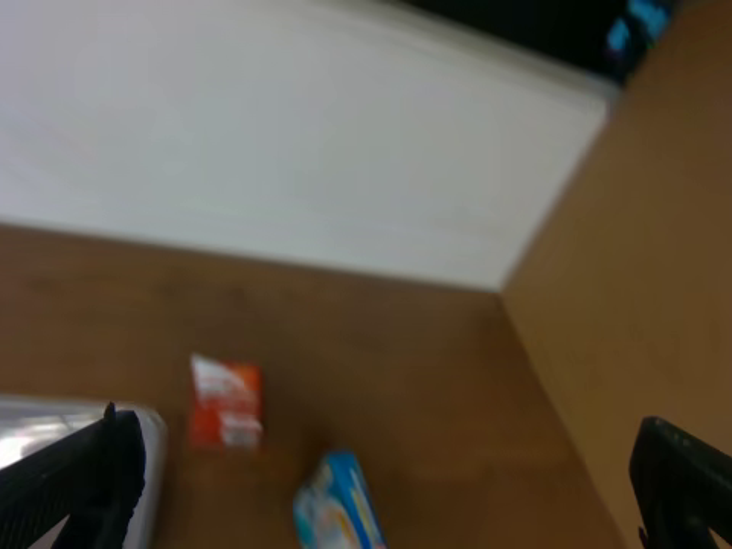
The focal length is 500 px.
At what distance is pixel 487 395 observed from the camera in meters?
0.688

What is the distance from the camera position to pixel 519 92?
2.065 feet

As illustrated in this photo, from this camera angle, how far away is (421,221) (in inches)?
29.45

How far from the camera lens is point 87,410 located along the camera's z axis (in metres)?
0.411

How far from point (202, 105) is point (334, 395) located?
378mm

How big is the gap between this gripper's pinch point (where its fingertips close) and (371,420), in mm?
520

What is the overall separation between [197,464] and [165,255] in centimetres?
30.7

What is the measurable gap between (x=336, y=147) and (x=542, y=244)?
376 millimetres

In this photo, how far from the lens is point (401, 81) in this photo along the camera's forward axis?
59.8cm

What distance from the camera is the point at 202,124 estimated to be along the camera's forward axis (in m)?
0.597

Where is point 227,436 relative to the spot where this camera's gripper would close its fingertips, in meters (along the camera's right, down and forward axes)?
(-0.144, 0.132, 0.417)

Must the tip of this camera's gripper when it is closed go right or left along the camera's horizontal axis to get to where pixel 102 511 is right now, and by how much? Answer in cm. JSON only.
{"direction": "left", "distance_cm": 4.9}

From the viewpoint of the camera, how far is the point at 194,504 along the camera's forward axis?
464 millimetres

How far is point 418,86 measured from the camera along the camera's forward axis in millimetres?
606

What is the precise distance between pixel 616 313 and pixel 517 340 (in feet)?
0.618

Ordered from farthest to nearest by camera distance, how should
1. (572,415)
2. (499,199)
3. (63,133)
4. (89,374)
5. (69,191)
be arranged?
1. (499,199)
2. (572,415)
3. (69,191)
4. (63,133)
5. (89,374)

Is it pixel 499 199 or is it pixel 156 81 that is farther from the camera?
pixel 499 199

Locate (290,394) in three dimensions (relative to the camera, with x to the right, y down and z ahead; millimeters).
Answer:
(-88, 141, 587)

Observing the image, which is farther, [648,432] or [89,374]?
[89,374]

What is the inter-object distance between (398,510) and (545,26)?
0.589 m

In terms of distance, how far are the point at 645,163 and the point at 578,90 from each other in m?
0.130

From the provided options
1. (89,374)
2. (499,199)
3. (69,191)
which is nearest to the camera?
(89,374)

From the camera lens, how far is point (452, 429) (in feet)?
2.050

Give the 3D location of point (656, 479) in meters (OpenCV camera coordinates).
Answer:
(0.051, 0.036, 0.085)

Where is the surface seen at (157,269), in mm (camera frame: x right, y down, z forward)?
(-273, -7, 662)

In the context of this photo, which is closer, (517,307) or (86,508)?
(86,508)

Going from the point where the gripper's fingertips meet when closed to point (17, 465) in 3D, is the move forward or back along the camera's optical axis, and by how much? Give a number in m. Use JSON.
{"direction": "back", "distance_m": 0.023}
